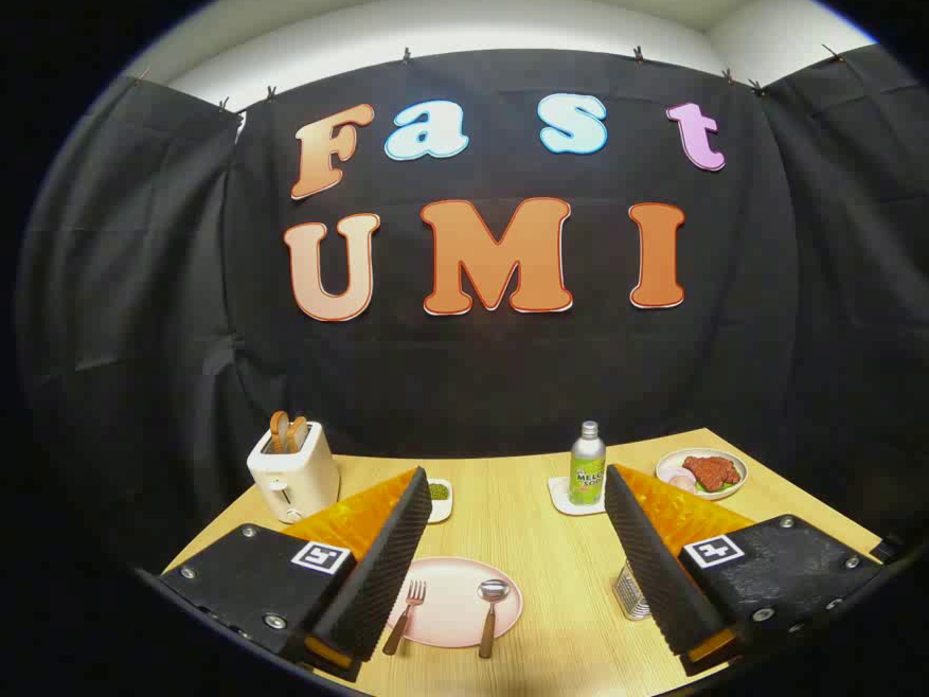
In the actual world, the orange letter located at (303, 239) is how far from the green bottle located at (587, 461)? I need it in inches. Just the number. 35
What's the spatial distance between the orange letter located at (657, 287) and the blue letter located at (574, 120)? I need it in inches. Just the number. 22
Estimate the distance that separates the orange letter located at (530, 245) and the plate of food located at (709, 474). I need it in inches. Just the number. 27
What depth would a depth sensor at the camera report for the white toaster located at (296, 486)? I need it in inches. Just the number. 16
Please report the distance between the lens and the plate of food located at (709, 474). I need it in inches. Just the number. 21
